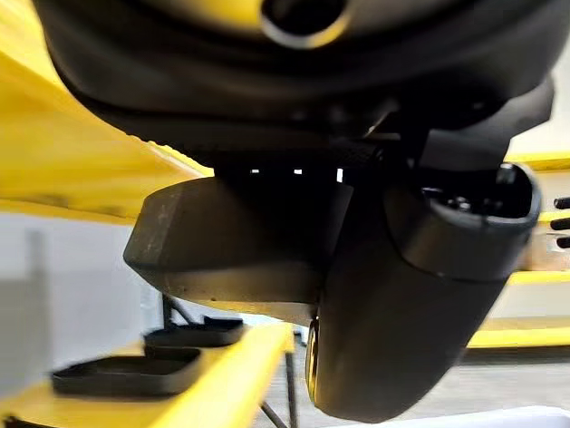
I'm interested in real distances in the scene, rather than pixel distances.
- distance point 201,140 to point 155,255: 8.4 cm
- camera range to point 122,111: 6.7 cm
- farther object (point 441,67 | point 219,272): point 219,272
- point 195,283 to point 458,224 depth separation: 6.6 cm
- direct distance point 122,111–point 195,283: 7.7 cm
- distance from camera to point 201,140: 7.1 cm
- depth reading for point 155,255: 13.4 cm
